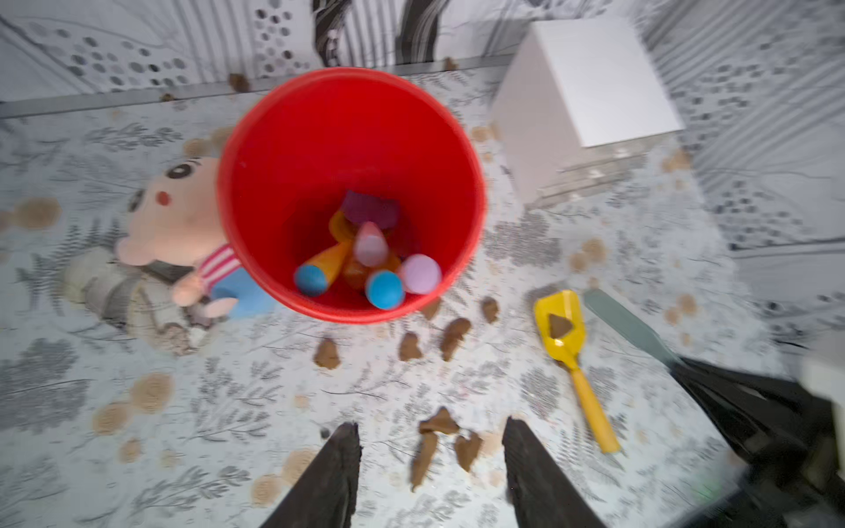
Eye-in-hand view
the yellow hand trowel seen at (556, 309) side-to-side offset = Right 18.7 cm.
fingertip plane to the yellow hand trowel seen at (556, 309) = 29.6 cm.
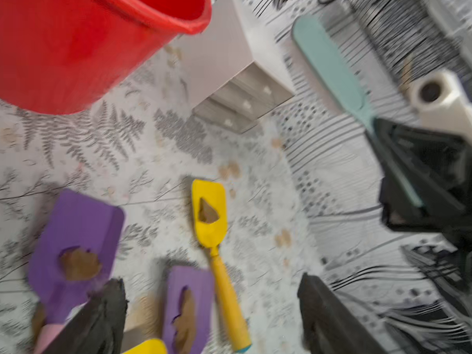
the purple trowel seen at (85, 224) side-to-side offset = Left 12.0 cm.
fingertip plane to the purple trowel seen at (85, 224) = 13.1 cm.
